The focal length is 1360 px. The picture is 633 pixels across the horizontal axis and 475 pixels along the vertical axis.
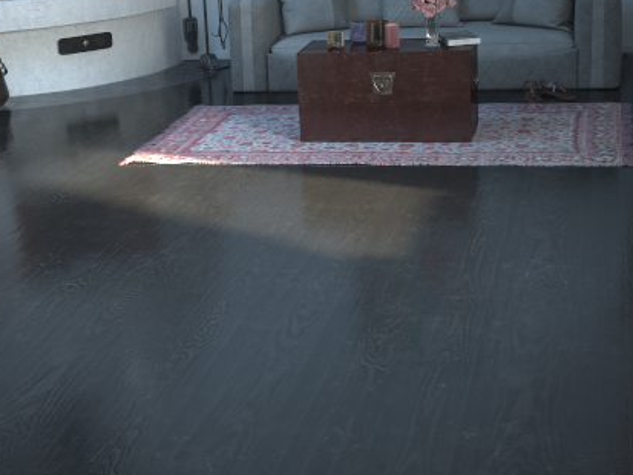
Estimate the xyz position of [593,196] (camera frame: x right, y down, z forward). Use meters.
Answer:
(1.22, -0.18, 6.16)

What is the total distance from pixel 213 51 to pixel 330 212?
14.2 ft

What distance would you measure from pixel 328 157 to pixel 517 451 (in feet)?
11.3

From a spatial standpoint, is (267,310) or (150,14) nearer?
(267,310)

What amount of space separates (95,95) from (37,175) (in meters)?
2.15

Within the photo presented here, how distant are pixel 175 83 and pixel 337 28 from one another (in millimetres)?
1212

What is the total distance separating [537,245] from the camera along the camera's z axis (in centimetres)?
552

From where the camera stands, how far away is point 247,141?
24.5 feet

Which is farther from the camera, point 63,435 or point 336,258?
point 336,258

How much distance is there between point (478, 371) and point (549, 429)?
45 cm

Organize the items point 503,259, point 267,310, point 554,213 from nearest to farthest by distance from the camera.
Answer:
point 267,310 → point 503,259 → point 554,213

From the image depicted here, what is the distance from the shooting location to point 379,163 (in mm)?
6885

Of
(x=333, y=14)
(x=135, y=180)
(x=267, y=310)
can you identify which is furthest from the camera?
(x=333, y=14)

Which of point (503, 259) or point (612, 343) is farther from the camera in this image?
point (503, 259)

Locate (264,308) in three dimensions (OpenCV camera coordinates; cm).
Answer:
(-19, 26, 493)

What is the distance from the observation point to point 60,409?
4.14m

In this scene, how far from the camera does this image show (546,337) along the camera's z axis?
15.0ft

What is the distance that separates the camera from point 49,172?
702cm

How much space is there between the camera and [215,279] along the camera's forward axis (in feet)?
17.3

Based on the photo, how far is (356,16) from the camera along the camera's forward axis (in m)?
9.13

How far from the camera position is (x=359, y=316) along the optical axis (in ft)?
15.8

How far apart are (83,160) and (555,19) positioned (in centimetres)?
317

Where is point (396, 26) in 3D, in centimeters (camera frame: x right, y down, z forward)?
(42, -112, 724)
